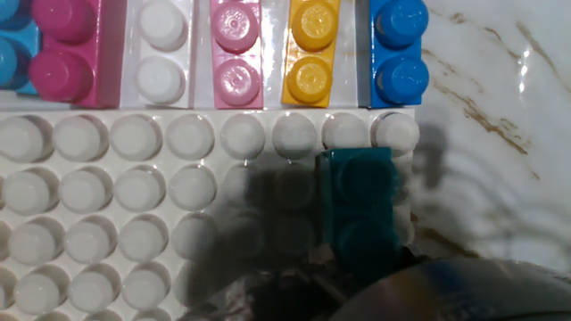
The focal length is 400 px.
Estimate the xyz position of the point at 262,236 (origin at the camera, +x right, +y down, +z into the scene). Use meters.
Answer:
(-0.018, 0.047, 0.259)

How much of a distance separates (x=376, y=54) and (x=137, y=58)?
15.1 cm

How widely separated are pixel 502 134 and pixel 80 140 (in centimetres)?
28.2

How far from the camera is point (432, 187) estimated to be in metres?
0.295

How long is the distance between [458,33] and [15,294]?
0.336m

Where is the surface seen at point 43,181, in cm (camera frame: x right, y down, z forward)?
(-14.7, 1.1, 24.0)

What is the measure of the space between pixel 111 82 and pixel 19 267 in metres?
0.130

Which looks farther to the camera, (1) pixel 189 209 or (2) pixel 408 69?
(1) pixel 189 209

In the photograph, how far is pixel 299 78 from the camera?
0.795 ft

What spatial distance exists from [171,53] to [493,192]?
0.245 meters

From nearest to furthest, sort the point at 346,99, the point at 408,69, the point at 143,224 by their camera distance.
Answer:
the point at 408,69 → the point at 143,224 → the point at 346,99

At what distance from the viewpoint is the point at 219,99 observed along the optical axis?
25.0 centimetres

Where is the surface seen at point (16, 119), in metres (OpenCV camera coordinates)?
(-0.159, -0.025, 0.234)

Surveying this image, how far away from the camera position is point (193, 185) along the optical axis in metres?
0.250

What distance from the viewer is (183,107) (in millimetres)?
257

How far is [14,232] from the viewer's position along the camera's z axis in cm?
24.2

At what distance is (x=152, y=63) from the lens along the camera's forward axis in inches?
9.30

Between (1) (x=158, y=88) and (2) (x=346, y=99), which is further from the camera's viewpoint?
(2) (x=346, y=99)

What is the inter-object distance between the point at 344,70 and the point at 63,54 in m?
0.169

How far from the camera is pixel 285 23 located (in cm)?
26.9

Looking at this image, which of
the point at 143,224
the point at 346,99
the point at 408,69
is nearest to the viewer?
the point at 408,69

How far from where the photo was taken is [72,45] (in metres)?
0.224

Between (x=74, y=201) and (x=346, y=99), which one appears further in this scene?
(x=346, y=99)
